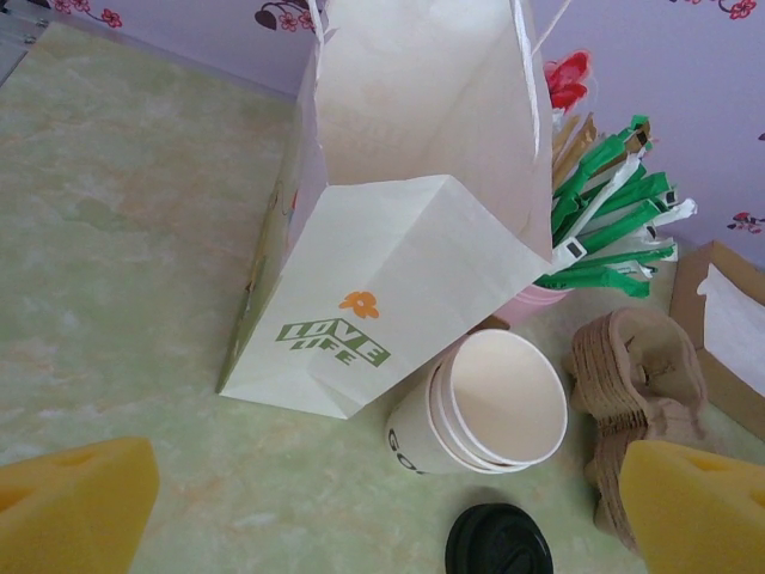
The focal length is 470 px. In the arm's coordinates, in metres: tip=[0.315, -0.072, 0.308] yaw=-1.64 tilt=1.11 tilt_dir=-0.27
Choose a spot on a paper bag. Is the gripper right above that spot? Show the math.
Paper bag: at (407, 215)
Going straight down, the gripper lands at: (229, 532)
Error right in the picture: about 0.028 m
Error up in the picture: about 0.105 m
Picture right, in the arm's axes = (cos(yaw), sin(yaw)) = (cos(-1.64), sin(-1.64)) = (-0.069, -0.998)
Picture up, in the arm's axes = (-sin(yaw), cos(yaw)) = (0.998, -0.069)
Move = error right * picture right + error up * picture up = 0.028 * (-0.069, -0.998) + 0.105 * (0.998, -0.069) = (0.103, -0.035) m
New position = tip + move = (0.315, -0.072) + (0.103, -0.035) = (0.418, -0.107) m
Distance to move = sqrt(0.103^2 + (-0.035)^2) = 0.109 m
Lined up (within 0.02 m)? 0.109 >= 0.02, so no
